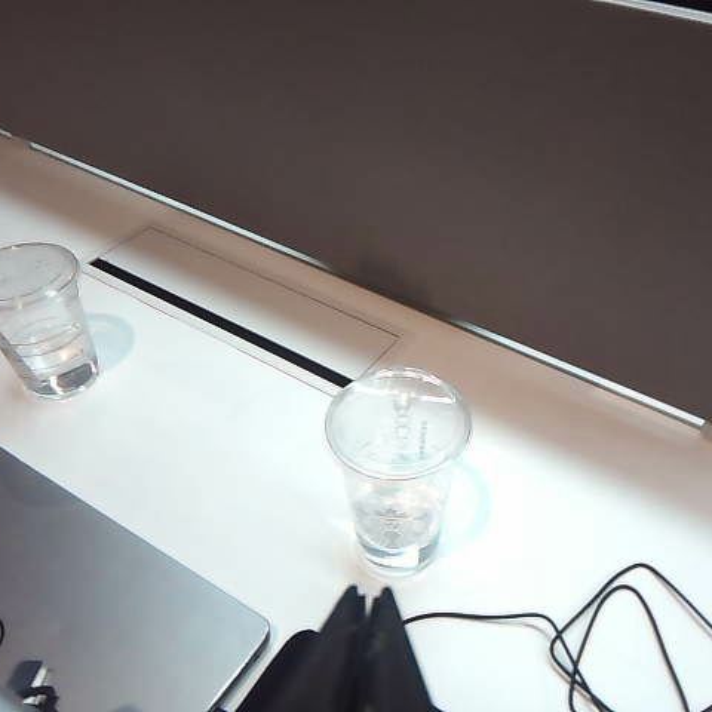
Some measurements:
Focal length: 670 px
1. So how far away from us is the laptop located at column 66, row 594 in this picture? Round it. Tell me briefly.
Estimated at 48 cm.
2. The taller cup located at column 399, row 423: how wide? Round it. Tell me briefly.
8 cm wide.
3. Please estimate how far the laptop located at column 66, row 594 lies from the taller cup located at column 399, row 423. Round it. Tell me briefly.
Around 27 cm.
